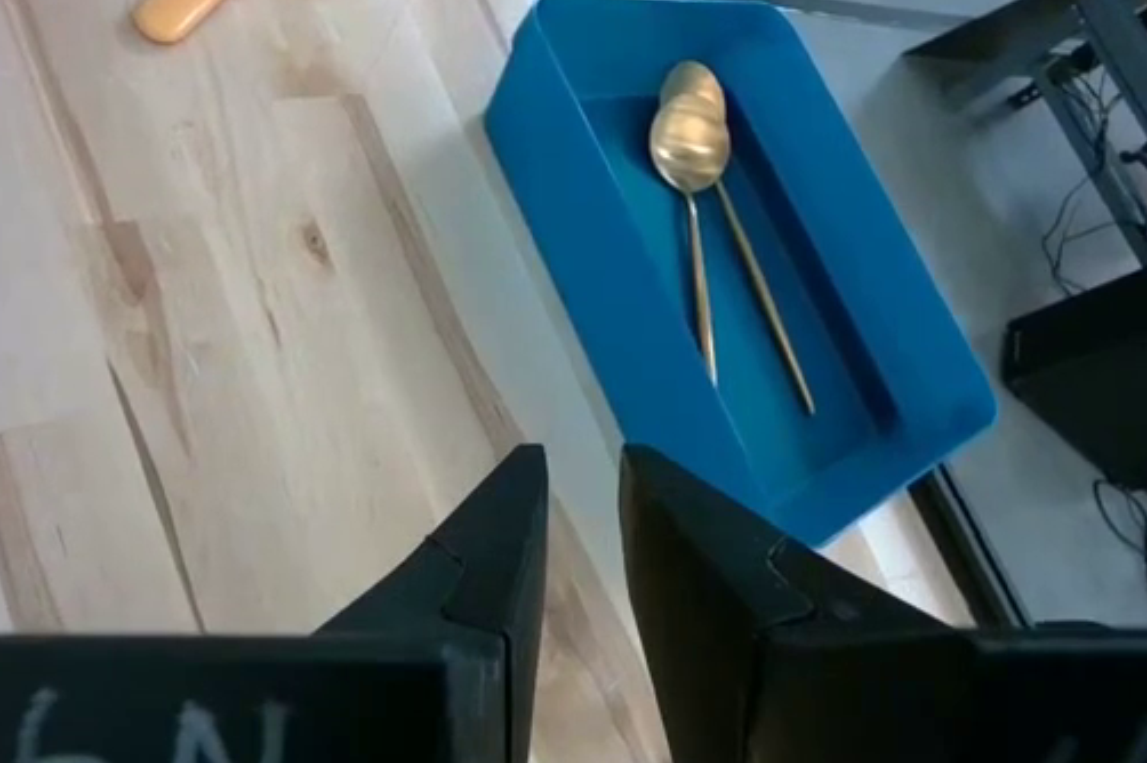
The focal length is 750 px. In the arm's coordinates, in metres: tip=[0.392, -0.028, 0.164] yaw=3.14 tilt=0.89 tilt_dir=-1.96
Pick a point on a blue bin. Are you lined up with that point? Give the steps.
Blue bin: at (809, 467)
Spot straight below the gripper: (343, 604)
Error right in the picture ≈ 0.236 m
Error up in the picture ≈ 0.081 m
Picture right, in the arm's axes = (cos(yaw), sin(yaw)) = (cos(3.14), sin(3.14)) = (-1.000, 0.002)
Picture up, in the arm's axes = (-sin(yaw), cos(yaw)) = (-0.002, -1.000)
Move = error right × picture right + error up × picture up = 0.236 × (-1.000, 0.002) + 0.081 × (-0.002, -1.000) = (-0.236, -0.081) m
Goal = tip + move = (0.392, -0.028) + (-0.236, -0.081) = (0.156, -0.109) m
Length of the move = √((-0.236)² + (-0.081)²) = 0.250 m
Lined up (within 0.02 m)? 0.250 ≥ 0.02, so no
